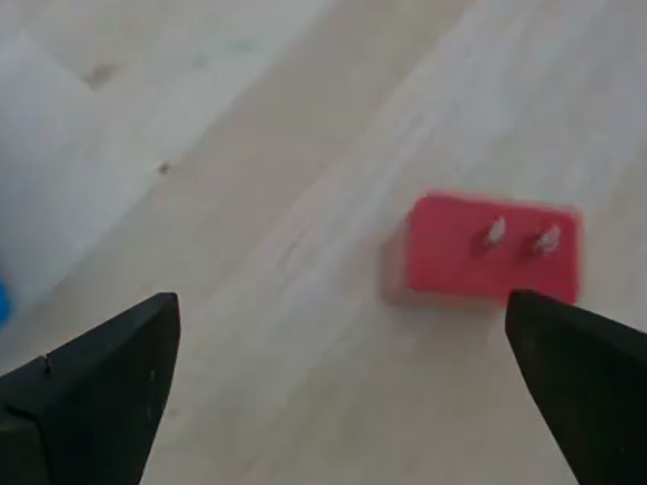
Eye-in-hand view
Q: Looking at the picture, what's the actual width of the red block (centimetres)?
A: 2.6 centimeters
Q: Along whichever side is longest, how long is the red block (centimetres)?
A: 4.5 centimeters
